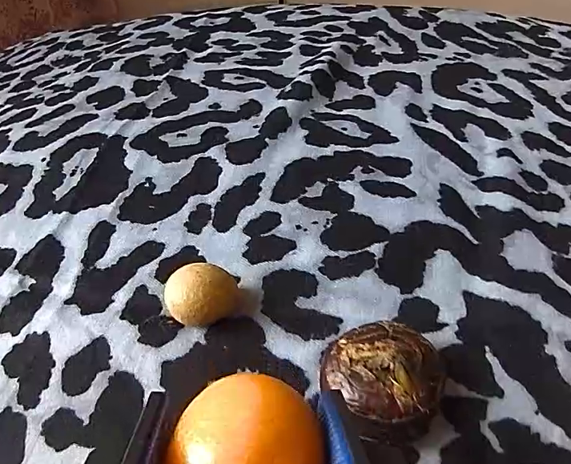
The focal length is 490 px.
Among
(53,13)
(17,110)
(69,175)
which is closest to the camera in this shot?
(69,175)

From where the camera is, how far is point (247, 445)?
0.303 ft

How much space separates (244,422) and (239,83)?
285 mm

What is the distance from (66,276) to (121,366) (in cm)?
6.4

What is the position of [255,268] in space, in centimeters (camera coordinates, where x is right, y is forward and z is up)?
(-1.3, 21.2, -1.5)

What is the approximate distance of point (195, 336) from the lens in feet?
0.62

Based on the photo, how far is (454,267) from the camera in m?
0.20

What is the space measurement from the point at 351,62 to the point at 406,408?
0.929ft

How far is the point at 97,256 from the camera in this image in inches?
8.98

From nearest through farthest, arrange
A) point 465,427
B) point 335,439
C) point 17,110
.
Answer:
point 335,439 → point 465,427 → point 17,110

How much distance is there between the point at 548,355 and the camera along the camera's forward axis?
6.49 inches

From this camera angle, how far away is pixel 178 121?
0.995 ft

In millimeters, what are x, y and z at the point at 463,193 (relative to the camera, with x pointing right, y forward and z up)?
(88, 234, 20)

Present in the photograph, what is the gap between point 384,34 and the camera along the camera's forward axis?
39.0 centimetres

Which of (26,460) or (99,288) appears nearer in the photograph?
(26,460)

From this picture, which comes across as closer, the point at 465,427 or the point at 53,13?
the point at 465,427

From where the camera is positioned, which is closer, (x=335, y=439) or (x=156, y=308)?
(x=335, y=439)

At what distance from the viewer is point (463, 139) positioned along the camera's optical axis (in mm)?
263

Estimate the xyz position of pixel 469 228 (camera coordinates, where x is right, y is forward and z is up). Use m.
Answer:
(0.085, 0.217, 0.003)

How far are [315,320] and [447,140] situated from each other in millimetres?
138

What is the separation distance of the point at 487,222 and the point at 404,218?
0.131 feet

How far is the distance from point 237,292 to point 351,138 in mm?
123

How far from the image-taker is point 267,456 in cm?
9.1
